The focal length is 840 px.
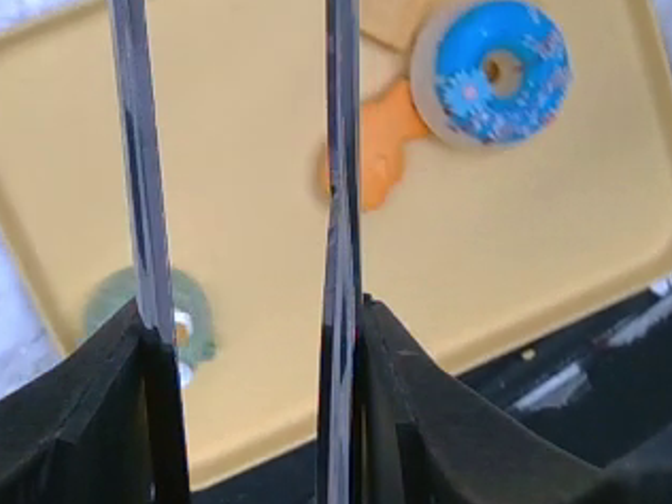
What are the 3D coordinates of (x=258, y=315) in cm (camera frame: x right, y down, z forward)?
(-3.6, 2.9, 38.8)

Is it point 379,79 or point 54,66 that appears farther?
point 379,79

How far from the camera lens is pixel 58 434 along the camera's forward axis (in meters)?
0.085

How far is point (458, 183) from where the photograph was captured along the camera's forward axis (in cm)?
39.4

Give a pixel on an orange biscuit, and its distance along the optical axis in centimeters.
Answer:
[381,143], 36.7 centimeters

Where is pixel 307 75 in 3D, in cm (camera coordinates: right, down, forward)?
(-1.3, -7.8, 36.6)

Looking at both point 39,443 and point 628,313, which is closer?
point 39,443

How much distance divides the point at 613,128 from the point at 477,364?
5.16 inches

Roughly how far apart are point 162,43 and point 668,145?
9.69 inches

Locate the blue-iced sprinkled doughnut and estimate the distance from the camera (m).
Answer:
[500, 73], 0.358 m

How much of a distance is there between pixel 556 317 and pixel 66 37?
0.263 meters

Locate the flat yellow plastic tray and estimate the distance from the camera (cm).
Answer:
(249, 75), 36.1 cm

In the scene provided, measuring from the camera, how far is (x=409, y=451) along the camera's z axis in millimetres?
82

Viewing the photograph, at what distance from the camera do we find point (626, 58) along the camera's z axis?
397 mm

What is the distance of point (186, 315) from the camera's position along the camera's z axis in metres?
0.376

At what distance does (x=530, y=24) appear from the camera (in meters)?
0.353

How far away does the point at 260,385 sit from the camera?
15.62 inches

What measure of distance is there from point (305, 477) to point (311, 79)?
0.637 feet

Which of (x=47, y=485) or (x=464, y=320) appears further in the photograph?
(x=464, y=320)

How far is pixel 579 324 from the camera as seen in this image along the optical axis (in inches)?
16.80
